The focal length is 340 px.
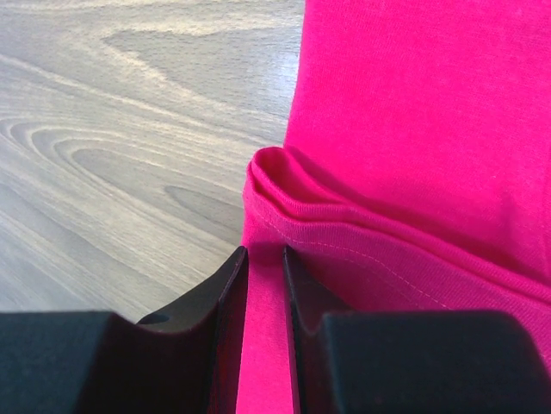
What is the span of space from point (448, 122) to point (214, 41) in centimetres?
10.2

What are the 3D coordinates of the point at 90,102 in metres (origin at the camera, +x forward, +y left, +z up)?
(0.206, 0.115, 0.066)

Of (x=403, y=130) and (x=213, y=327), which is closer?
(x=213, y=327)

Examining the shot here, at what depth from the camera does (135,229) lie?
0.217 meters

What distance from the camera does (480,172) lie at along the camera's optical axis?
9.6 centimetres

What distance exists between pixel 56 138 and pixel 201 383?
0.239 metres

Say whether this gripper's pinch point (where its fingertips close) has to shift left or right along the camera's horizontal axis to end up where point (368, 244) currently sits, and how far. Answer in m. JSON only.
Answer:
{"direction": "right", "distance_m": 0.036}

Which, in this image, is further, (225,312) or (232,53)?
(232,53)

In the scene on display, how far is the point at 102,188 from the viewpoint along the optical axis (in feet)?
0.736

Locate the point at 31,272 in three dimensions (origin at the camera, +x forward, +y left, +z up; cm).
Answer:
(33.7, 24.9, -6.5)

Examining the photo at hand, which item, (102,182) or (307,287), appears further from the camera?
(102,182)

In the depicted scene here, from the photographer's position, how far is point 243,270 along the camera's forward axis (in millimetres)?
133

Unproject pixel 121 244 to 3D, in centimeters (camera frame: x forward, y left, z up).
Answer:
(23.1, 10.7, -2.4)

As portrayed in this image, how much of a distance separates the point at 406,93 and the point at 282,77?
52 millimetres

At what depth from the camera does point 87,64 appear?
19.8cm

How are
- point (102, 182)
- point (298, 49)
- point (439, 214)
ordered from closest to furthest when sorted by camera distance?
point (439, 214) → point (298, 49) → point (102, 182)

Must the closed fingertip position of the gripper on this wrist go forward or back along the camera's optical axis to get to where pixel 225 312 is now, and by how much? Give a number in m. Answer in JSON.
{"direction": "back", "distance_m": 0.051}

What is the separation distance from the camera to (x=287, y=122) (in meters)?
0.138

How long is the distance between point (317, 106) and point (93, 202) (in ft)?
0.615

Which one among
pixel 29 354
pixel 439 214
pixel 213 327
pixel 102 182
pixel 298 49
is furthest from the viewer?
pixel 102 182

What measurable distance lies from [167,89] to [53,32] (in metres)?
0.105

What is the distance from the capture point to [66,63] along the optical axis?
0.209m

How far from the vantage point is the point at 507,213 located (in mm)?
94

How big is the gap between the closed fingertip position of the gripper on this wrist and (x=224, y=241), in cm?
3.5

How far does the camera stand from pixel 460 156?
9.8 cm

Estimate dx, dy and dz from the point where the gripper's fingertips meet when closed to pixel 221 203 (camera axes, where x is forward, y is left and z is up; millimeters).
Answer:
(20, 22, 22)

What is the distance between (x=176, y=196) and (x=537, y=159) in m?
0.158
